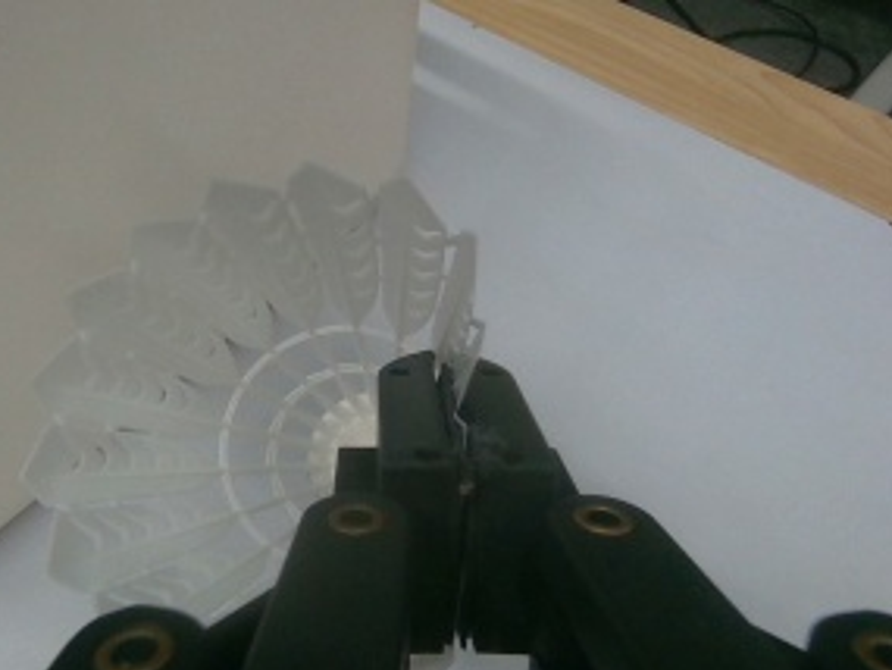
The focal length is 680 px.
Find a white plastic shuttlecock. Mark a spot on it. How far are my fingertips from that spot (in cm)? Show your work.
Where the fingertips would meet: at (425, 414), depth: about 11.2 cm
White plastic shuttlecock: at (208, 383), depth: about 15.3 cm
Ahead = object depth - fingertip depth = 15.3 - 11.2 = 4.1 cm
Right of the fingertips: about -4.5 cm
Down from the fingertips: about -0.5 cm
Straight-line distance = sqrt(ahead^2 + right^2 + down^2) = sqrt(4.1^2 + (-4.5)^2 + (-0.5)^2) = 6.1 cm
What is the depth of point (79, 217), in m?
0.140
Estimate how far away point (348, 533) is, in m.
0.071
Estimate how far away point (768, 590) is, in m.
0.192
